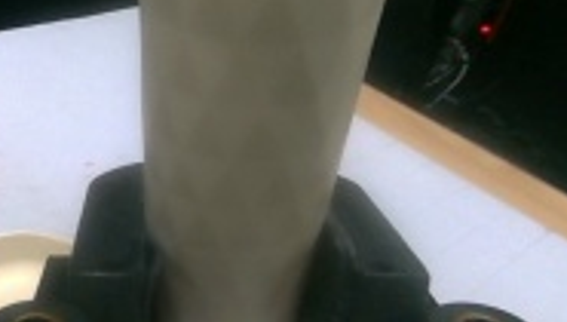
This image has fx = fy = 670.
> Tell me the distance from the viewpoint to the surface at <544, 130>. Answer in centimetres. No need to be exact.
Approximately 189 cm
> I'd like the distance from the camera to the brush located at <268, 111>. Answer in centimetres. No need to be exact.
Approximately 7 cm
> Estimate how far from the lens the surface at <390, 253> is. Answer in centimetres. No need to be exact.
Approximately 8 cm
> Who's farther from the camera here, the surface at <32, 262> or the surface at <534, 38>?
The surface at <534, 38>
